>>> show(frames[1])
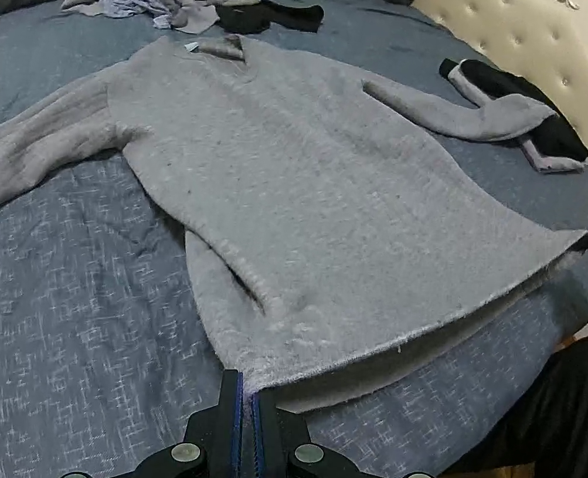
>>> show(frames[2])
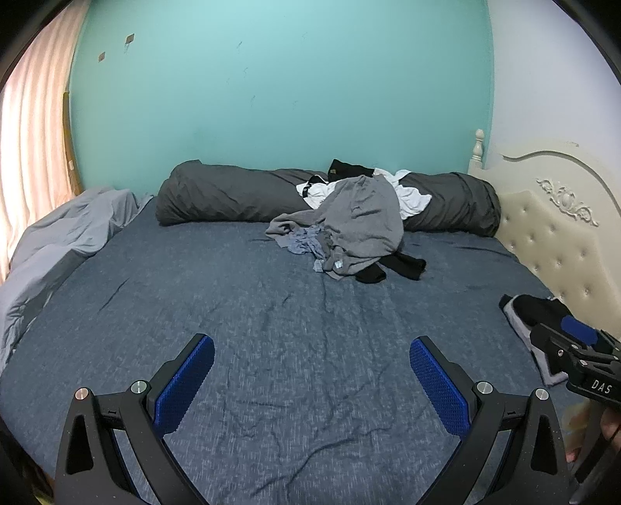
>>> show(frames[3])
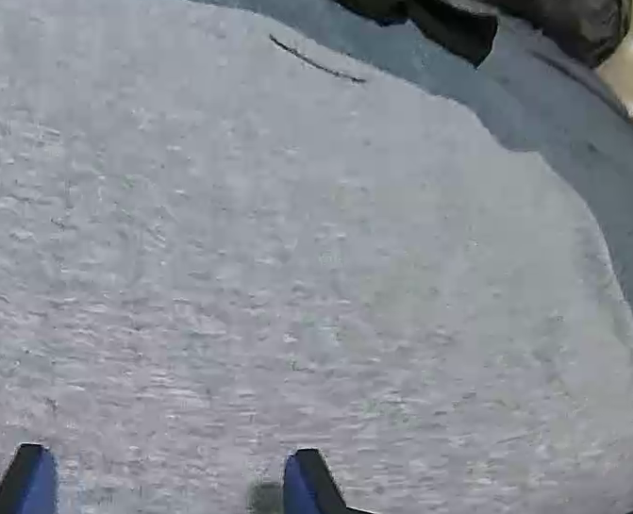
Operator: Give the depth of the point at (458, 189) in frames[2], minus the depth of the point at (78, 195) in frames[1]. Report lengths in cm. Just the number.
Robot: 68.2
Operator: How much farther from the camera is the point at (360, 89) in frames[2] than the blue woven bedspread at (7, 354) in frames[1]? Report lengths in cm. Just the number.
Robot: 77.0
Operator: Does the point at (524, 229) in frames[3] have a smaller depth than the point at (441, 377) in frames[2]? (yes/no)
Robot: no
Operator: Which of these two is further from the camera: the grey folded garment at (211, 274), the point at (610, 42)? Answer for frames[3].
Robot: point at (610, 42)
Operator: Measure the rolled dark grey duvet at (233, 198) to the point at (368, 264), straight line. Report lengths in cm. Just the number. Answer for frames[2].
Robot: 63.8
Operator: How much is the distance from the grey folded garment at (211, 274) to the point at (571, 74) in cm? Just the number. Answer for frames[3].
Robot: 108.1
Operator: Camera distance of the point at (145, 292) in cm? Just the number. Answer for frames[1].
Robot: 28.8
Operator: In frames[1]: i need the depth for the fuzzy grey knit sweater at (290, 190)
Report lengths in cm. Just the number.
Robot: 37.8
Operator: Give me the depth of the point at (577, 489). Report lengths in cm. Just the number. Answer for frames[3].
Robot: 22.7
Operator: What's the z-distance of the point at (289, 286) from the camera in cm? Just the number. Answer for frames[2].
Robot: 71.1
